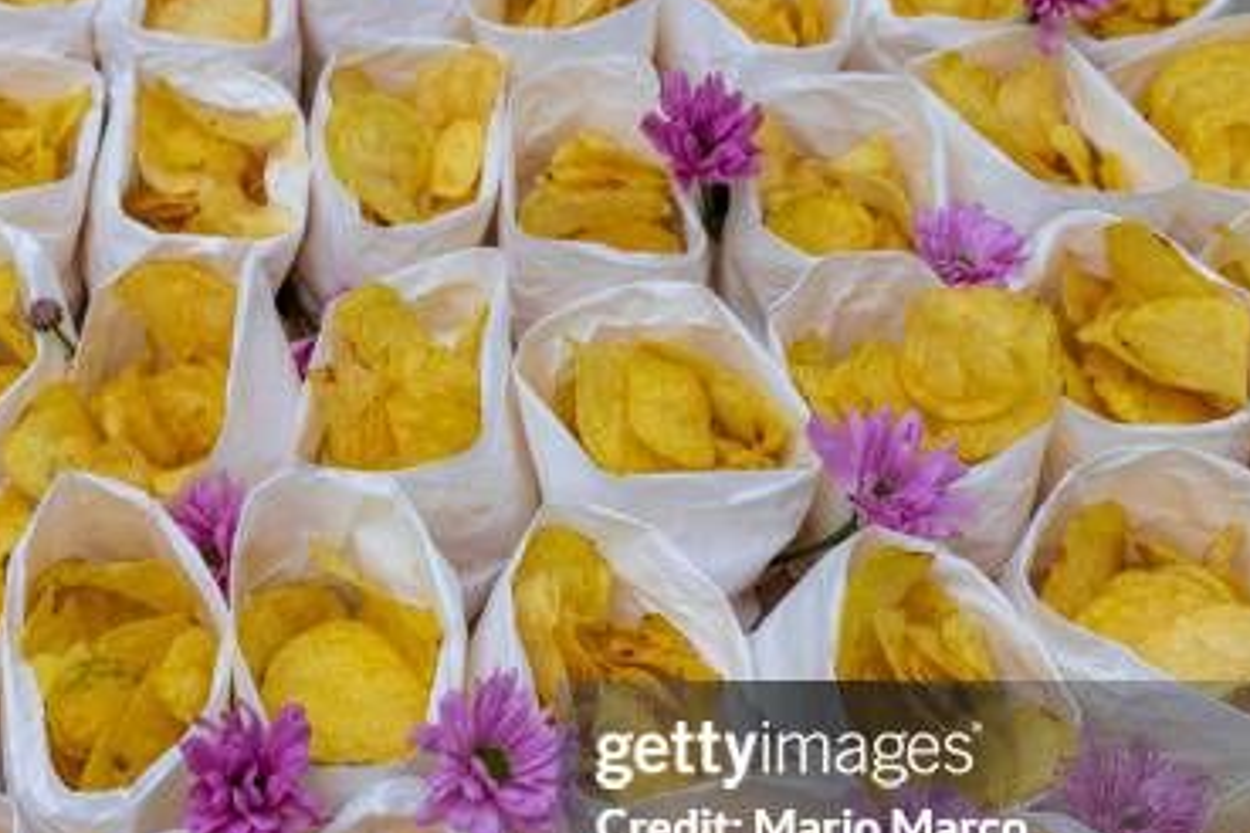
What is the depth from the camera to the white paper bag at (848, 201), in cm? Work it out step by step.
Edges: (763, 89), (763, 328)
Actual span parallel to the image plane ~ 14.8 cm
Span in the image = 328 - 89 = 239 px
Focal length ~ 1820 px
Distance = focal length * actual span / span in the image = 1820 * 14.8 / 239 = 112.7 cm
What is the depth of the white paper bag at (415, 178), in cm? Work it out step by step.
Edges: (496, 54), (316, 315)
Actual span parallel to the image plane ~ 18.9 cm
Span in the image = sqrt((496 - 316)**2 + (315 - 54)**2) = 317 px
Distance = focal length * actual span / span in the image = 1820 * 18.9 / 317 = 108.5 cm
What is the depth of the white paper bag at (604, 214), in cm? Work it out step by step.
Edges: (640, 61), (519, 335)
Actual span parallel to the image plane ~ 18.3 cm
Span in the image = sqrt((640 - 519)**2 + (335 - 61)**2) = 300 px
Distance = focal length * actual span / span in the image = 1820 * 18.3 / 300 = 111.0 cm
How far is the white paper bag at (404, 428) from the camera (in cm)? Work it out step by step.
Edges: (419, 261), (469, 610)
Actual span parallel to the image plane ~ 18.8 cm
Span in the image = sqrt((469 - 419)**2 + (610 - 261)**2) = 353 px
Distance = focal length * actual span / span in the image = 1820 * 18.8 / 353 = 96.9 cm
